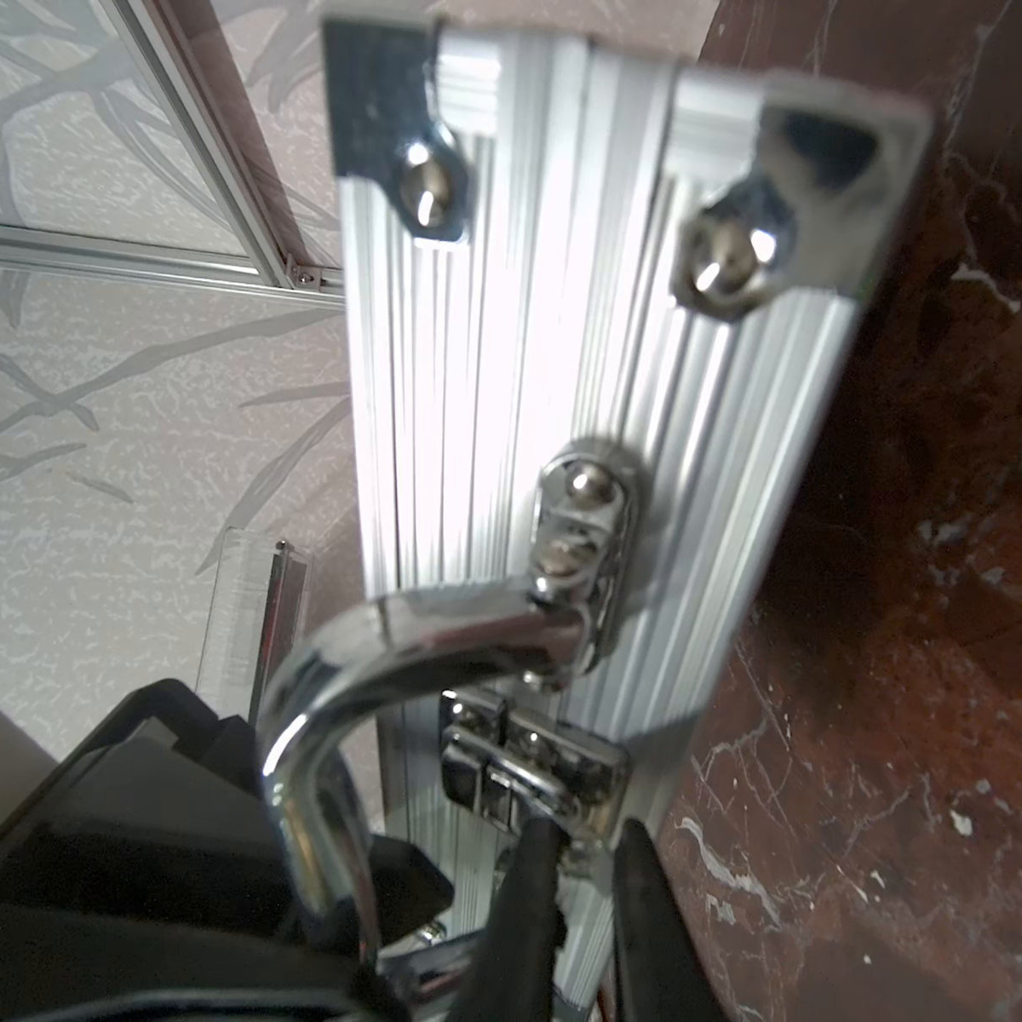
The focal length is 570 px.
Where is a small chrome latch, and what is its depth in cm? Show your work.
Location: (525, 768)
Endpoints: (441, 736), (615, 812)
Apparent span = √((615 − 441)² + (812 − 736)²) = 190 px
True span ≈ 3.2 cm
Distance from the camera = focal length × true span / apparent span = 570 × 3.2 / 190 = 9.6 cm
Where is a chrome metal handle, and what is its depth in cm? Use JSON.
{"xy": [412, 644], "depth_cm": 6.6}
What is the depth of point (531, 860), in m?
0.082
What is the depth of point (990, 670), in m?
0.144
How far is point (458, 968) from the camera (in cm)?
10.6
